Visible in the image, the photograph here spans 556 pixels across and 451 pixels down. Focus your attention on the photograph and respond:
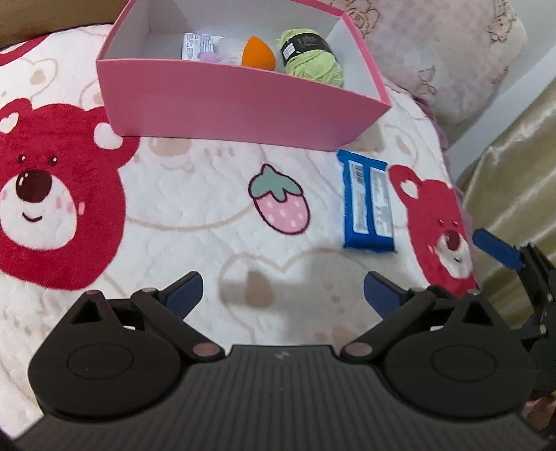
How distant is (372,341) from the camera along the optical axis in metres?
0.06

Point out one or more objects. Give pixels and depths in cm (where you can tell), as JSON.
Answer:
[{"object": "glossy gold curtain", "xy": [514, 173]}, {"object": "open pink cardboard box", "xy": [226, 108], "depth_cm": 22.7}]

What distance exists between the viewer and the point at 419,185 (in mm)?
380

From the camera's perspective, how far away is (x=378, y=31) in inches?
14.03

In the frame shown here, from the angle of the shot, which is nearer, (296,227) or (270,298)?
(270,298)

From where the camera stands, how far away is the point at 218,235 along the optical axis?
246mm

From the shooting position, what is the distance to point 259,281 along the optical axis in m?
0.24

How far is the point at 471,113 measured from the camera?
1.668 ft

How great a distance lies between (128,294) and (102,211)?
0.08m

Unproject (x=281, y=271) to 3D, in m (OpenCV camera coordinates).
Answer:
(0.001, 0.058, 0.256)

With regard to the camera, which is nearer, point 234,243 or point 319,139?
point 234,243

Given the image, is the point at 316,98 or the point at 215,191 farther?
the point at 215,191

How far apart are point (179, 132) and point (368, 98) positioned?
0.20 metres

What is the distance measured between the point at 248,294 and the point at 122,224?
0.14 meters

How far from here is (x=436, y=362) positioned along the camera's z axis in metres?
0.05

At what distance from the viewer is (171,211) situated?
0.24 m

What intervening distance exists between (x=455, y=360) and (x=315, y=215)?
0.25 meters

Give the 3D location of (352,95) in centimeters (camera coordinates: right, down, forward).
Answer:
(6.9, -11.3, 22.5)
